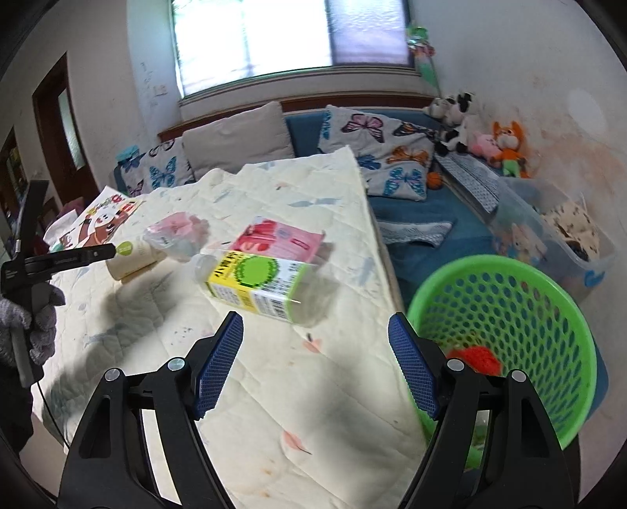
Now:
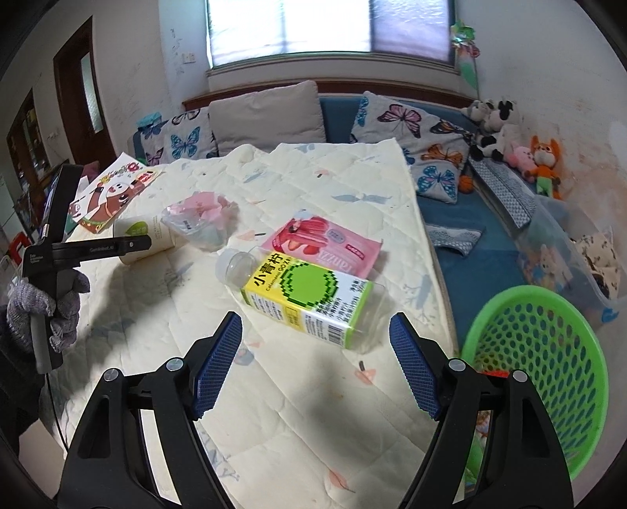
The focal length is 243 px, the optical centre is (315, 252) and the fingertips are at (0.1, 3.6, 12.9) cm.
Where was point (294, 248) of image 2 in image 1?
[249, 248]
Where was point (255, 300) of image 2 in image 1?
[217, 290]
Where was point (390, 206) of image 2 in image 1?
[339, 205]
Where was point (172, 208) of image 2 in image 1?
[151, 228]
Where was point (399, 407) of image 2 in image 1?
[346, 371]
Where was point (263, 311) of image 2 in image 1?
[225, 299]
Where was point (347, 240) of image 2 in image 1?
[292, 235]
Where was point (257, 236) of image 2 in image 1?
[223, 244]
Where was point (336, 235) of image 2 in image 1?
[284, 233]
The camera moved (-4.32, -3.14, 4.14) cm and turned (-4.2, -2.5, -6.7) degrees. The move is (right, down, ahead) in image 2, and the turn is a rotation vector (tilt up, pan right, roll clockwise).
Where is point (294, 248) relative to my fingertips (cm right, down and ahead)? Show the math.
In image 1: (249, 248)
Lens distortion: small
Corrected for the turn = (249, 248) rotated by (4.2, 2.5, 6.7) degrees = (262, 223)
Parallax in x = 262 − 294 = -32 px
Pixels from centre = 262 − 315 = -53 px
Depth = (focal length × move right − pixels from centre × move ahead) / parallax = (243 × (-4.32) − (-53) × 4.14) / (-32) = (-1049.76 − (-219.42)) / (-32) = -830.34 / (-32) = 25.9 cm
Right of the camera = (x − centre x) × depth / focal length = (294 − 315) × 25.9 / 243 = -2.2 cm
Down from the camera = (y − centre y) × depth / focal length = (248 − 252) × 25.9 / 243 = -0.4 cm
Offset = (right, down, depth) − fingertips = (-2.2, -0.4, 25.9) − (0.1, 3.6, 12.9) = (-2.3, -4.0, 13.0) cm
Is that point where the fingertips would close? no
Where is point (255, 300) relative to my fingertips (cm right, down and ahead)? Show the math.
In image 1: (217, 290)
Lens distortion: small
Corrected for the turn = (217, 290) rotated by (4.2, 2.5, 6.7) degrees = (227, 261)
Parallax in y = 261 − 300 = -39 px
Pixels from centre = 261 − 252 = 9 px
Depth = (focal length × move down − pixels from centre × move ahead) / parallax = (243 × (-3.14) − 9 × 4.14) / (-39) = (-763.02 − 37.26) / (-39) = -800.28 / (-39) = 20.5 cm
Right of the camera ≈ -5.3 cm
Down from the camera ≈ 4.2 cm
Offset = (right, down, depth) − fingertips = (-5.3, 4.2, 20.5) − (0.1, 3.6, 12.9) = (-5.4, 0.6, 7.6) cm
Is that point where the fingertips would close? no
